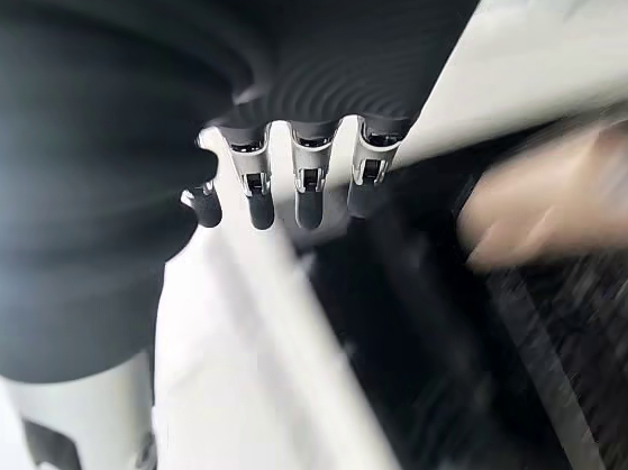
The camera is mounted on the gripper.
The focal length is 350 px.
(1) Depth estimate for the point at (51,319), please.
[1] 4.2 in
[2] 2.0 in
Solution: [2]
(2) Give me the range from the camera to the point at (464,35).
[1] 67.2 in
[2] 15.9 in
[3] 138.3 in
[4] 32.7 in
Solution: [2]
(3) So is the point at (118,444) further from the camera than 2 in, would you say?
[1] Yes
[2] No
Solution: [1]
